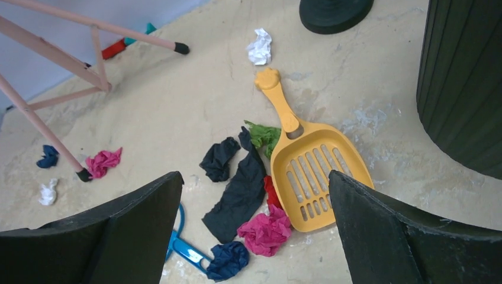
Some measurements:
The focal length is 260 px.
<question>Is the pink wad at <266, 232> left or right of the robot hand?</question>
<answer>Right.</answer>
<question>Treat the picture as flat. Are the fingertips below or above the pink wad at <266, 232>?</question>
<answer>Above.</answer>
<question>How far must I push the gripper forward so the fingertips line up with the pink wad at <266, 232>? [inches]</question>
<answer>1.7 in.</answer>
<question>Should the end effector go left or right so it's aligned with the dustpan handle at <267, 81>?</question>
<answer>Right.</answer>
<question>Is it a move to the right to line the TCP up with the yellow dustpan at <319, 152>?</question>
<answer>Yes.</answer>
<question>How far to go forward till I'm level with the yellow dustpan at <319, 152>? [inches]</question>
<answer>5.4 in.</answer>
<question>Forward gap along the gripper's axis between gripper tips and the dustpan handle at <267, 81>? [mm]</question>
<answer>245 mm.</answer>
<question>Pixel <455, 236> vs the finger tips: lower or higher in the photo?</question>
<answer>Lower.</answer>
